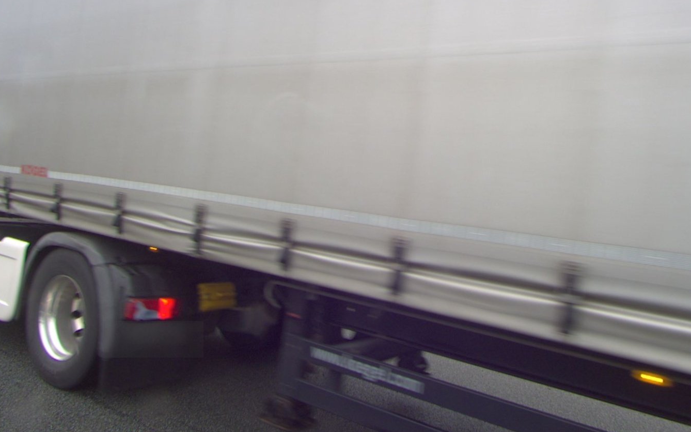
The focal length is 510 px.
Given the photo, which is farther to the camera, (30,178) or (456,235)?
(30,178)

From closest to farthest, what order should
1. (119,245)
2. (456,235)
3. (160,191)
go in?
(456,235), (160,191), (119,245)

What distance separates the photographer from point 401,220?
2136 millimetres

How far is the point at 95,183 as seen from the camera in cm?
361

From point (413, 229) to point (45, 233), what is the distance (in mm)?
4478

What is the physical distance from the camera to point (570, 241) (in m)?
1.85

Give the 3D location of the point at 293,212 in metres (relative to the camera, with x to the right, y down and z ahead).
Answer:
(-0.25, -0.02, 2.48)

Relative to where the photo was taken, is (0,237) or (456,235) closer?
(456,235)

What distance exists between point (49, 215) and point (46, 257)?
388 millimetres

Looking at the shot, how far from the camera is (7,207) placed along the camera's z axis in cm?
438

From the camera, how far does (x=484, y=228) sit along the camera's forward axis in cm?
195

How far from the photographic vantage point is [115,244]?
3.64m

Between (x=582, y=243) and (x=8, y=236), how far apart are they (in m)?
4.98

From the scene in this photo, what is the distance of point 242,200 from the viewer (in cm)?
271

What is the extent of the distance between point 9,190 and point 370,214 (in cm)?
354

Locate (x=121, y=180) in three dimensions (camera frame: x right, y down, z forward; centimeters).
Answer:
(-146, -22, 346)

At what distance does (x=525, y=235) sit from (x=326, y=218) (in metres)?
0.93

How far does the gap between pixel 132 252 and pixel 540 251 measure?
278cm

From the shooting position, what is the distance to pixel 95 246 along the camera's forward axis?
507cm

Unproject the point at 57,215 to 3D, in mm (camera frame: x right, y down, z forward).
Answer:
(-2111, -2, 3942)

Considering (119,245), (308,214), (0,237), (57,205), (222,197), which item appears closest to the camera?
(308,214)

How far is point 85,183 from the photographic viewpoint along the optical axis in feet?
12.1

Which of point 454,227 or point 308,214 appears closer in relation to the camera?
point 454,227
